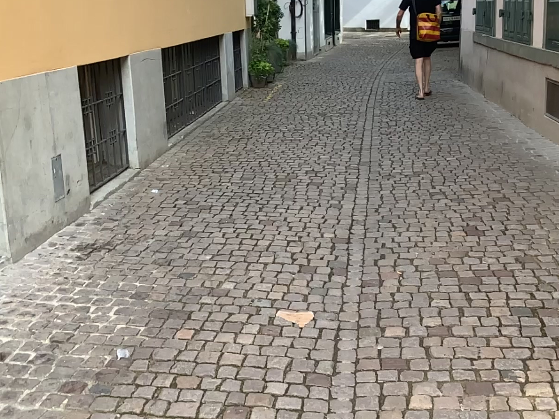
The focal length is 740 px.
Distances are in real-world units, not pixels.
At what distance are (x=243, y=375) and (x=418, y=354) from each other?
754mm

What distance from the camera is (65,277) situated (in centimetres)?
410

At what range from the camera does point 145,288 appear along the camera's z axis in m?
3.97

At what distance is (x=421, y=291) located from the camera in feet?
12.6

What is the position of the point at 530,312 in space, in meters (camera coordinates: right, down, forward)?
(1.18, 0.48, 3.51)

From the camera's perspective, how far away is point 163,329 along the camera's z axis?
3484 millimetres

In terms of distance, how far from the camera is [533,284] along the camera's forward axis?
3818 millimetres

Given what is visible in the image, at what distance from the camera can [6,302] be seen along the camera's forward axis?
3.79m

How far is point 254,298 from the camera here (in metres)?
3.84

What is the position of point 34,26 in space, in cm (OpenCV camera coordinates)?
(-150, -112, 450)

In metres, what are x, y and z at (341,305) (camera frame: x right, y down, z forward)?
(0.31, 0.48, 3.74)

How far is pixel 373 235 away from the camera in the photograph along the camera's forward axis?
4.76 m

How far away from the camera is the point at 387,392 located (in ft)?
9.61
